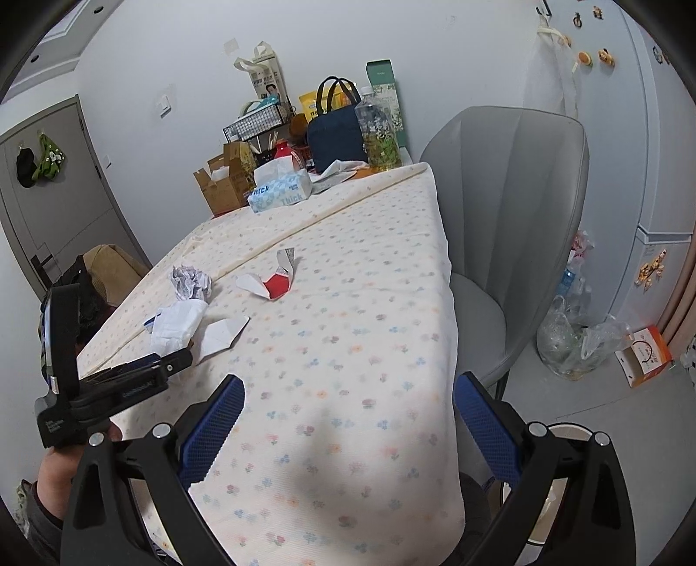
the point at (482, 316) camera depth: 57 cm
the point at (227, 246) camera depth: 50 cm
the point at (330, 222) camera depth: 44 cm
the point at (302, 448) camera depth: 17 cm
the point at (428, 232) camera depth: 34 cm
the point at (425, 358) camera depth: 20 cm
